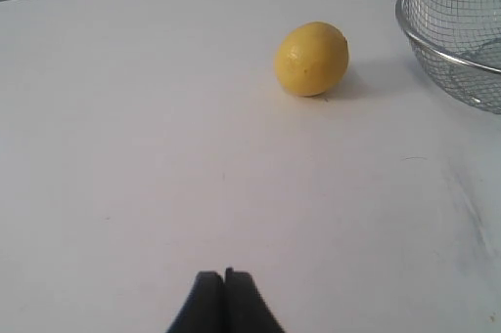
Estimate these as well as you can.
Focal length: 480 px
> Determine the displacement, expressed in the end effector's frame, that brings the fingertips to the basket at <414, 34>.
right 0.147 m, up 0.045 m, forward 0.278 m
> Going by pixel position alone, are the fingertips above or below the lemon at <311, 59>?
below
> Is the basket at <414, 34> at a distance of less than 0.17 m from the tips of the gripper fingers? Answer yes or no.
no
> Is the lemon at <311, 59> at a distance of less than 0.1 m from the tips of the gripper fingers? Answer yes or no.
no
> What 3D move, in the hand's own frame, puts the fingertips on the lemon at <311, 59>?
right 0.072 m, up 0.028 m, forward 0.281 m
